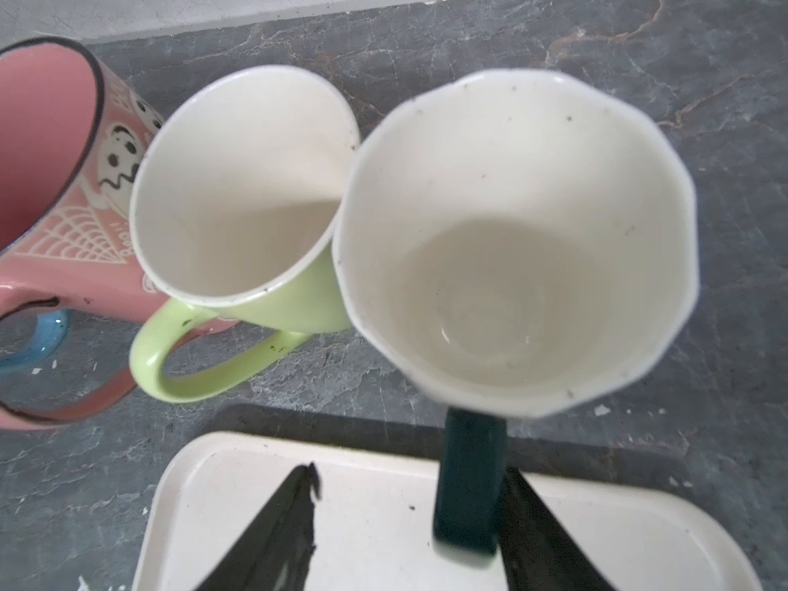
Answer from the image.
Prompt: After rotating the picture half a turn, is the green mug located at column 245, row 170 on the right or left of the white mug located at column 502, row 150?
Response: Right.

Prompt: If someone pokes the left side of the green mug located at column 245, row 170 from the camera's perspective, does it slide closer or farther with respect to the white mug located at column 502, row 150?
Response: Closer.

